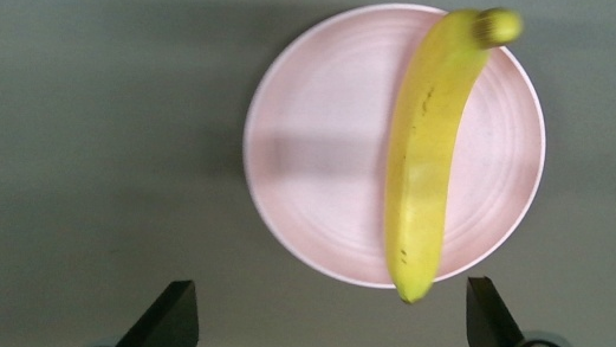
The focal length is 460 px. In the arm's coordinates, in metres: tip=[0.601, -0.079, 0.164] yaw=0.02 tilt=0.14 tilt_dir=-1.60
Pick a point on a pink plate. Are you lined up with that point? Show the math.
Pink plate: at (318, 117)
Where the gripper would land: (345, 149)
Error right in the image: about -0.019 m
Error up in the image: about 0.022 m
Image right, in the arm's axes = (cos(yaw), sin(yaw)) = (cos(0.02), sin(0.02)) = (1.000, 0.020)
Image up, in the arm's axes = (-sin(yaw), cos(yaw)) = (-0.020, 1.000)
Move = error right * image right + error up * image up = -0.019 * (1.000, 0.020) + 0.022 * (-0.020, 1.000) = (-0.019, 0.022) m
Target = tip + move = (0.601, -0.079) + (-0.019, 0.022) = (0.582, -0.057) m
Distance to move = sqrt((-0.019)^2 + 0.022^2) = 0.029 m
Lined up (within 0.02 m)? 0.029 >= 0.02, so no
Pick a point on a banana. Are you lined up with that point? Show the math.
Banana: at (449, 58)
Where the gripper would land: (345, 149)
Error right in the image: about 0.066 m
Error up in the image: about 0.064 m
Image right, in the arm's axes = (cos(yaw), sin(yaw)) = (cos(0.02), sin(0.02)) = (1.000, 0.020)
Image up, in the arm's axes = (-sin(yaw), cos(yaw)) = (-0.020, 1.000)
Move = error right * image right + error up * image up = 0.066 * (1.000, 0.020) + 0.064 * (-0.020, 1.000) = (0.065, 0.065) m
Target = tip + move = (0.601, -0.079) + (0.065, 0.065) = (0.666, -0.014) m
Distance to move = sqrt(0.065^2 + 0.065^2) = 0.092 m
Lined up (within 0.02 m)? 0.092 >= 0.02, so no
